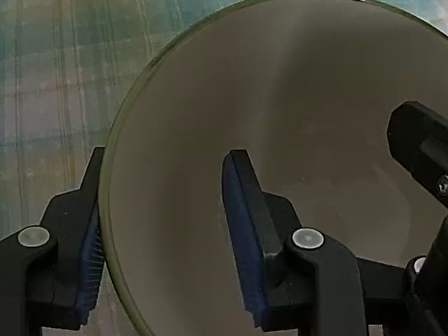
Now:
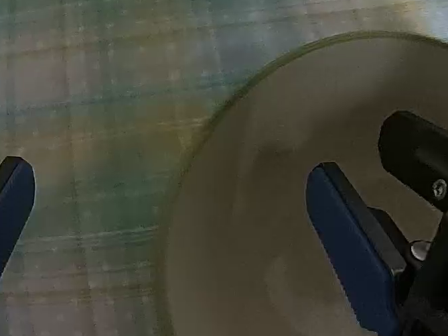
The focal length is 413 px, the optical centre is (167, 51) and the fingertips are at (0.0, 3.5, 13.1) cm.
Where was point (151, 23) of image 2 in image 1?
[141, 63]
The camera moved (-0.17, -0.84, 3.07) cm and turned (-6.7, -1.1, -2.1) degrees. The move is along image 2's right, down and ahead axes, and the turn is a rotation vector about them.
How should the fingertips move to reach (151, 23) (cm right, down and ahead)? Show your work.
Match in image 1: (141, 63)
Lens distortion: small
Corrected for the turn = (141, 63) rotated by (6.7, 1.1, 2.1) degrees = (149, 14)
Parallax in y = 14 - 23 = -9 px, too small to triangulate
Depth ≈ 23.4 cm
Right of the camera = (x - centre x) × depth / focal length = (151 - 167) × 23.4 / 413 = -0.9 cm
Down from the camera = (y - centre y) × depth / focal length = (23 - 51) × 23.4 / 413 = -1.6 cm
From the fingertips = (right, down, depth) - fingertips = (-0.9, -1.6, 23.4) - (0.0, 3.5, 13.1) = (-0.9, -5.1, 10.3) cm
Between the fingers? no
